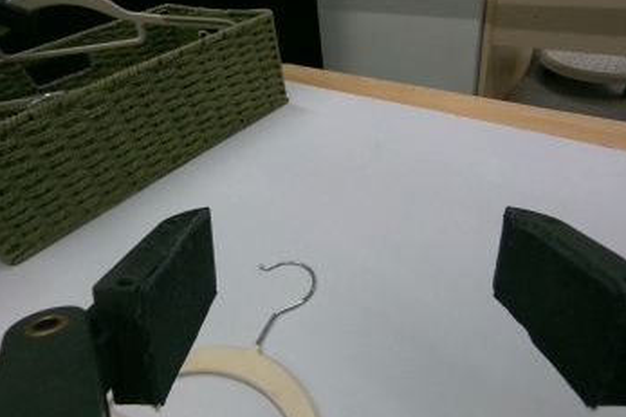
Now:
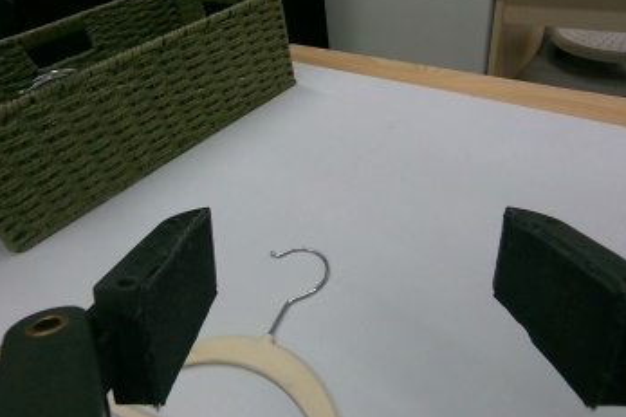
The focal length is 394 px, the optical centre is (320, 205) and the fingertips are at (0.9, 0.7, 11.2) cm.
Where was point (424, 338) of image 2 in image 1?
[410, 346]
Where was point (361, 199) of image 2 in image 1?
[349, 213]
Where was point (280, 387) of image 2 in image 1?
[266, 396]
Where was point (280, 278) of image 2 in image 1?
[268, 291]
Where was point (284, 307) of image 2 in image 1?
[271, 318]
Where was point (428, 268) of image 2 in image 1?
[415, 278]
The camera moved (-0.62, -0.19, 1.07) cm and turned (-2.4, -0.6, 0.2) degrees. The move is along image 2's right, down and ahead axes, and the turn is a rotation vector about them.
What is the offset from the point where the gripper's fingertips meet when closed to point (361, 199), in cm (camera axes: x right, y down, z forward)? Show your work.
In image 1: (349, 213)
Lens distortion: small
Without the rotation = (349, 213) rotated by (2.4, 0.6, -0.2) degrees = (353, 196)
Parallax in x = 353 - 361 = -8 px, too small to triangulate
Estimated depth ≈ 34.1 cm
Right of the camera = (x - centre x) * depth / focal length = (361 - 320) * 34.1 / 394 = 3.5 cm
Down from the camera = (y - centre y) * depth / focal length = (199 - 205) * 34.1 / 394 = -0.5 cm
From the fingertips = (right, down, depth) - fingertips = (3.5, -0.5, 34.1) - (0.9, 0.7, 11.2) = (2.6, -1.2, 22.9) cm
Between the fingers? no
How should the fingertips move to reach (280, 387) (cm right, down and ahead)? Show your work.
In image 1: (266, 396)
Lens distortion: small
Without the rotation = (266, 396) rotated by (2.4, 0.6, -0.2) degrees = (272, 376)
Parallax in y = 376 - 387 = -11 px
Pixels from centre = 376 - 205 = 171 px
Depth = (focal length * move down - pixels from centre * move ahead) / parallax = (394 * (-0.19) - 171 * 1.07) / (-11) = (-74.86 - 182.97) / (-11) = -257.83 / (-11) = 23.4 cm
Right of the camera = (x - centre x) * depth / focal length = (280 - 320) * 23.4 / 394 = -2.4 cm
Down from the camera = (y - centre y) * depth / focal length = (387 - 205) * 23.4 / 394 = 10.8 cm
From the fingertips = (right, down, depth) - fingertips = (-2.4, 10.8, 23.4) - (0.9, 0.7, 11.2) = (-3.3, 10.1, 12.2) cm
Between the fingers? no
